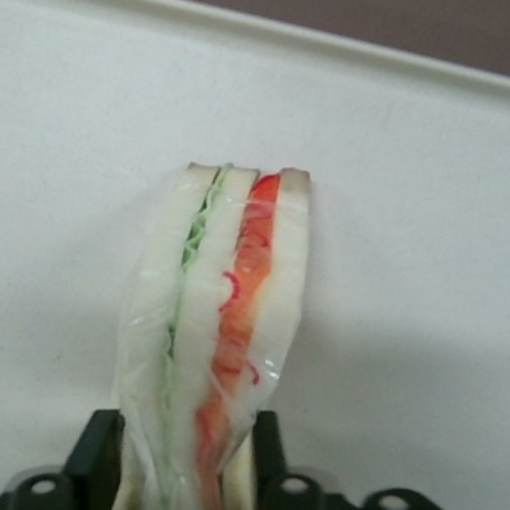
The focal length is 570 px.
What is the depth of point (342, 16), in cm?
21.4
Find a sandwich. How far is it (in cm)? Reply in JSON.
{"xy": [211, 337], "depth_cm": 15.5}
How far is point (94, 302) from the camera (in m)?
0.218
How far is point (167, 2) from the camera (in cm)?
21.0
